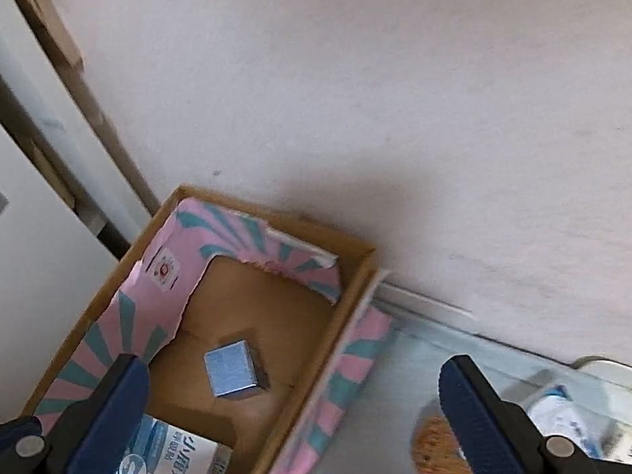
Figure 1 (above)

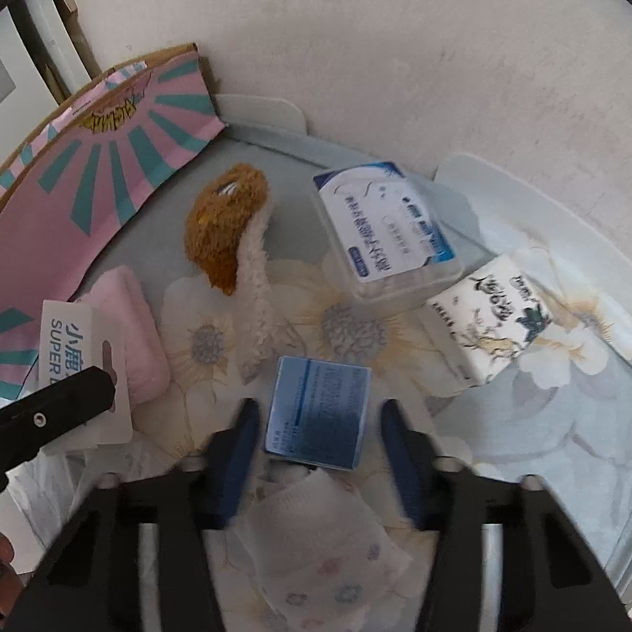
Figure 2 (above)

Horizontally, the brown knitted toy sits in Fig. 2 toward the left.
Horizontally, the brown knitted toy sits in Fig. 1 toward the right.
